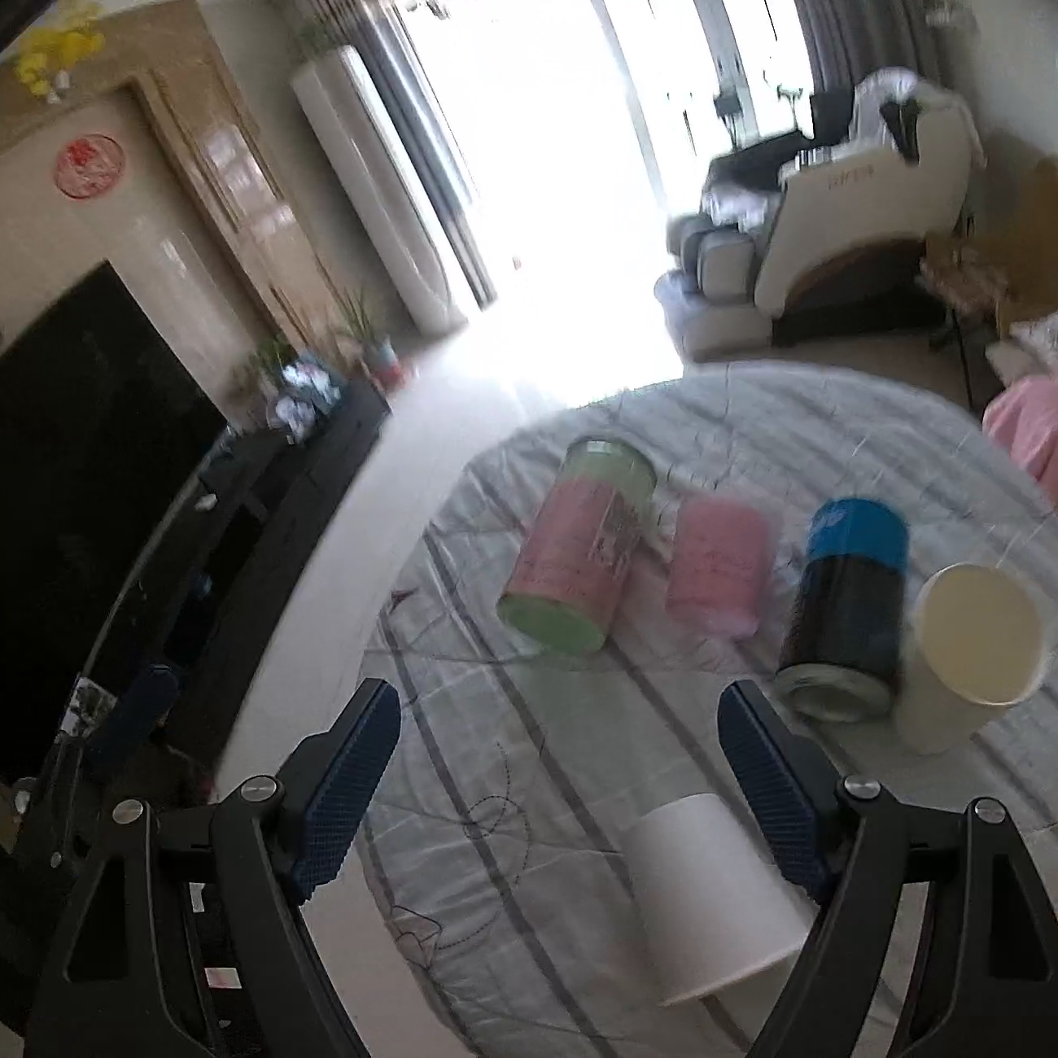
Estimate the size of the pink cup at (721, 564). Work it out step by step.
Physical size ~ 8.0 cm
Edges: (709, 634), (734, 492)
Apparent size = sqrt((734 - 709)**2 + (634 - 492)**2) = 144 px
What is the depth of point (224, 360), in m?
1.517
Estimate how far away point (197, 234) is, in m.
1.249
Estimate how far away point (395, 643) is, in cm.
34.8
